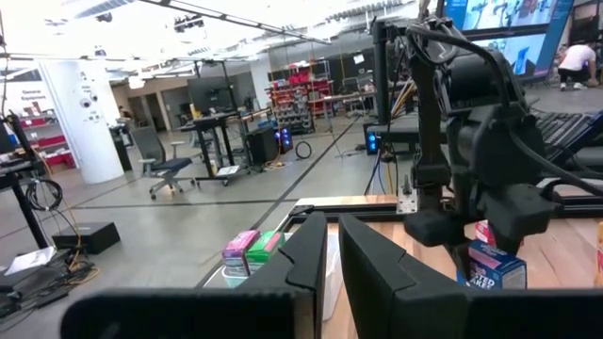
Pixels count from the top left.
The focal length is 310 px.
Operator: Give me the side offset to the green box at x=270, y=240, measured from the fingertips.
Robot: Just about 2.6in to the left.
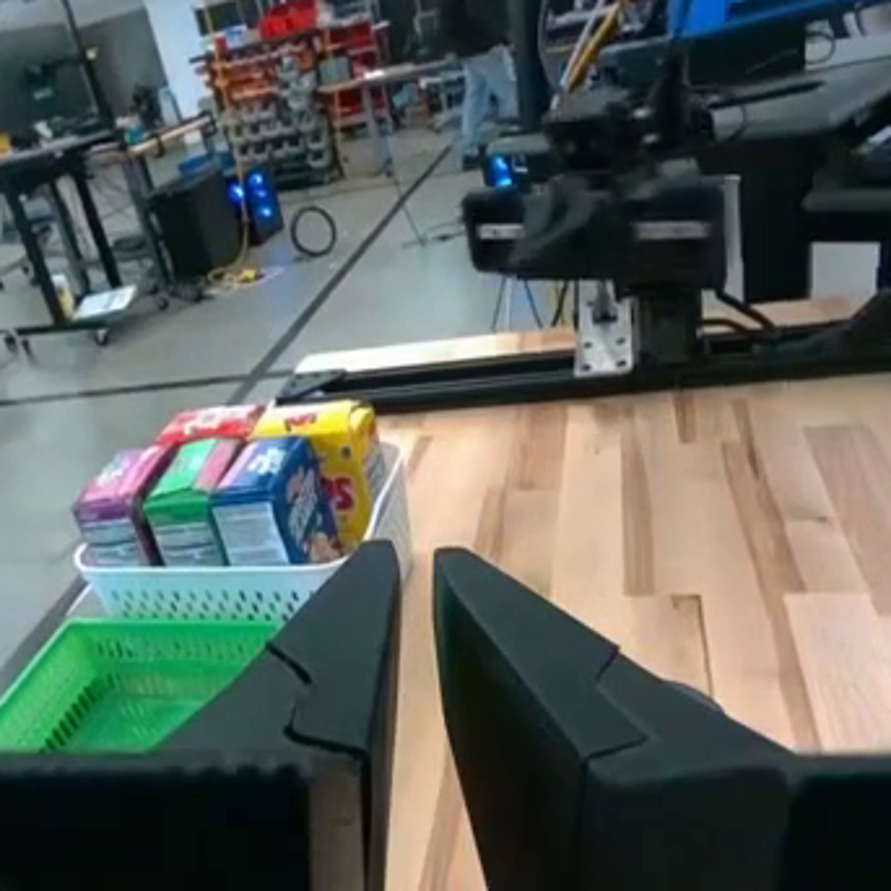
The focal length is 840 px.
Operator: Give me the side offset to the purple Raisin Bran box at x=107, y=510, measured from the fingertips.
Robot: Just about 5.6in to the left.
